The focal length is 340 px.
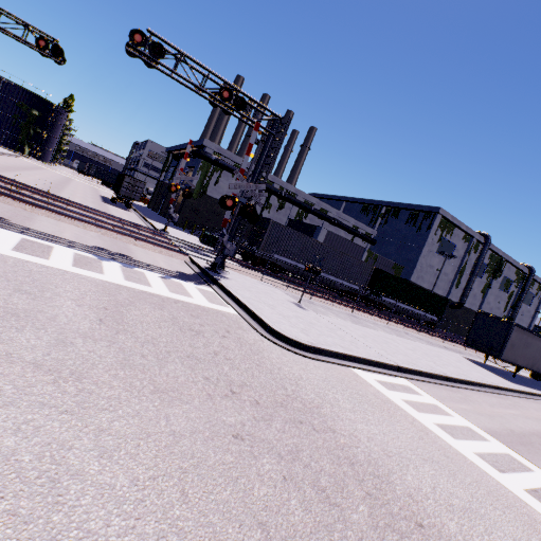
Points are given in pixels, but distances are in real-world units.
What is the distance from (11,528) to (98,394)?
6.43 feet

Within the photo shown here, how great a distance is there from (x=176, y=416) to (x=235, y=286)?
10653 millimetres

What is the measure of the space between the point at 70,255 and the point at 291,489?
935 centimetres

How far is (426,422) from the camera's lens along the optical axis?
28.1ft

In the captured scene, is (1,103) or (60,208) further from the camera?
(1,103)

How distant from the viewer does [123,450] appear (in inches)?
149

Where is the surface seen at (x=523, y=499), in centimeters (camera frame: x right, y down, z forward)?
(481, 432, 659)

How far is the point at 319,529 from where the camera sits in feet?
12.5

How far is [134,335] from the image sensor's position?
6.73m

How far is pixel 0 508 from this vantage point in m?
2.73

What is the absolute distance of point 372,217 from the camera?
5646 cm

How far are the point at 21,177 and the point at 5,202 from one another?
15.7 meters

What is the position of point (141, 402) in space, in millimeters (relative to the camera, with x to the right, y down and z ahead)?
(-1748, 1781, 4721)

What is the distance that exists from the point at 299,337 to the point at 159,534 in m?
7.96

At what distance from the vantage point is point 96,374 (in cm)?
495

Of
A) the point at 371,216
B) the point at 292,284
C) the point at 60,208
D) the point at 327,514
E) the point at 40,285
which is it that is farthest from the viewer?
the point at 371,216

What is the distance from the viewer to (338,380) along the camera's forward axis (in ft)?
29.7

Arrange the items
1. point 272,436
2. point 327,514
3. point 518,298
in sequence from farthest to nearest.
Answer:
point 518,298 → point 272,436 → point 327,514

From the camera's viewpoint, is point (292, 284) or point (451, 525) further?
point (292, 284)

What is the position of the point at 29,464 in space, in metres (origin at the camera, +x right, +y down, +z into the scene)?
(-2.17, 1.74, 3.18)

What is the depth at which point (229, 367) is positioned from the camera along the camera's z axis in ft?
23.0

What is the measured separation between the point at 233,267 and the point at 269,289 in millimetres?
3985

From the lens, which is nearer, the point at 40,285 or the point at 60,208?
the point at 40,285
